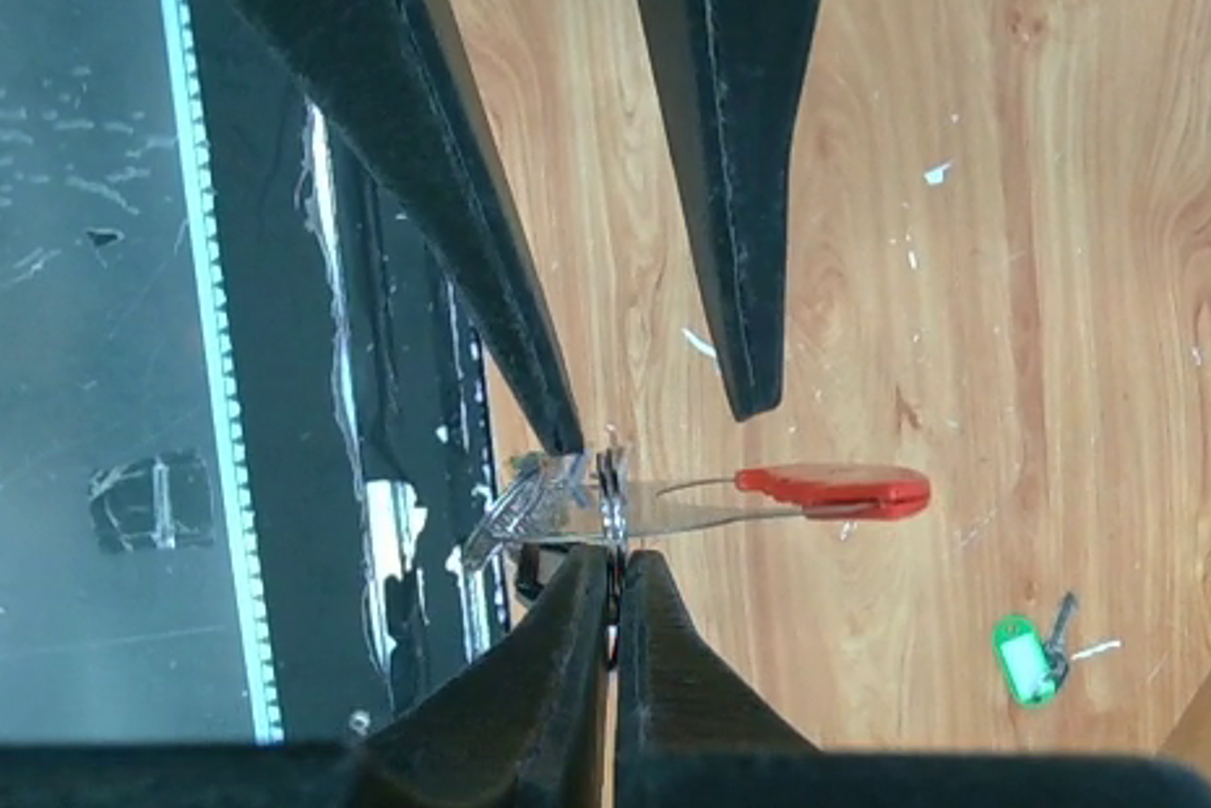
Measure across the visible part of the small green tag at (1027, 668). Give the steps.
True size ~ 4.5 cm
Endpoints: (1007, 620), (1042, 701)
Apparent size = sqrt((1042 - 1007)**2 + (701 - 620)**2) = 88 px
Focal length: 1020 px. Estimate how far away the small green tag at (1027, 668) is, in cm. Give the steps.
Distance from the camera = focal length * true size / apparent size = 1020 * 4.5 / 88 = 52.2 cm
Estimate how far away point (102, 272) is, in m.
0.47
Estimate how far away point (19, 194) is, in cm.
47.0
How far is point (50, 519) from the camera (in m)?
0.49
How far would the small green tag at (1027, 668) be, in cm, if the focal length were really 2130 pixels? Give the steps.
Distance from the camera = focal length * true size / apparent size = 2130 * 4.5 / 88 = 108.9 cm
